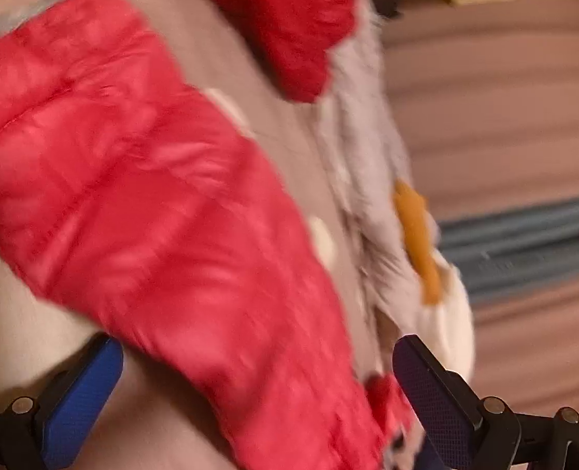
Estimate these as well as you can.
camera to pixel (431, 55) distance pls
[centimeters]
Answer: 114.6
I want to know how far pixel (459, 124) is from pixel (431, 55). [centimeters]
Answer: 32.5
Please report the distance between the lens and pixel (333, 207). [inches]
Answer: 17.8
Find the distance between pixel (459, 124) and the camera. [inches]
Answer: 45.9
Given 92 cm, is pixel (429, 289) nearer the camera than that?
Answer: yes
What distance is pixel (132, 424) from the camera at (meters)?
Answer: 0.103
